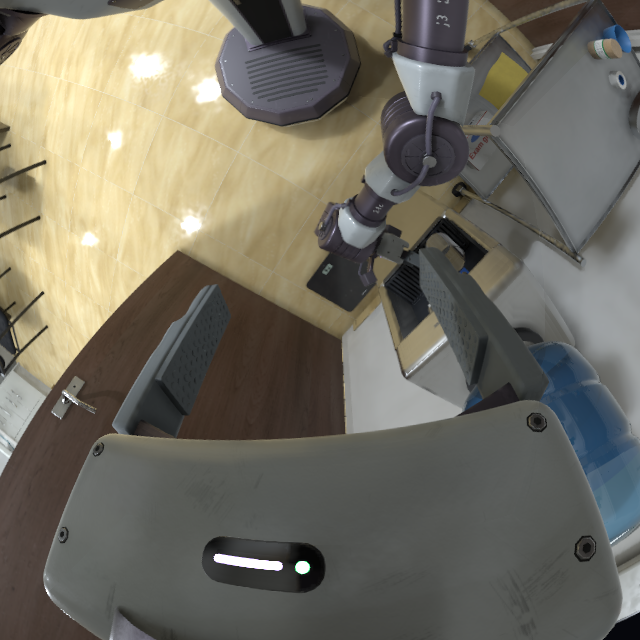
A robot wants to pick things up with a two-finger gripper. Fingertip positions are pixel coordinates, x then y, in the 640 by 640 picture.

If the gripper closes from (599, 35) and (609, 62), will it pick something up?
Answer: Yes

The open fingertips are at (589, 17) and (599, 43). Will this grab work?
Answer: No

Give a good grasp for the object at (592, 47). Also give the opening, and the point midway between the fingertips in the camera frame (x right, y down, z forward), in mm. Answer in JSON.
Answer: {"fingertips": [[600, 35], [611, 62]], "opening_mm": 65, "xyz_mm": [594, -562, 161]}

